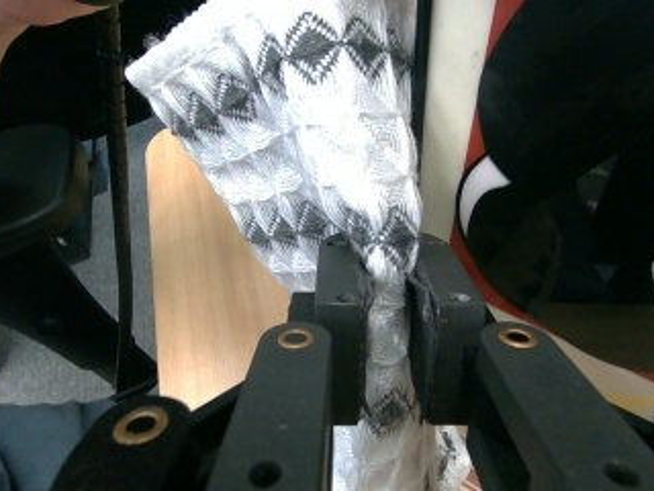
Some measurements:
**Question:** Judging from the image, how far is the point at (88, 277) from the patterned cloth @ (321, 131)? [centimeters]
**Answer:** I'd say 128.1 cm.

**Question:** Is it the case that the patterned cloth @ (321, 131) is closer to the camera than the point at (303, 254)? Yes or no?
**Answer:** yes

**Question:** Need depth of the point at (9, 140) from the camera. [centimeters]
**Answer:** I'd say 28.7 cm.

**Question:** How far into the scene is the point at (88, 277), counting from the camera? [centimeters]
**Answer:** Depth: 119.6 cm.

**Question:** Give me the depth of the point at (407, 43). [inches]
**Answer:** That's 3.1 in.

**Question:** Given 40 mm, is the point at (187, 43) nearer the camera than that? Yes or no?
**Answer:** no

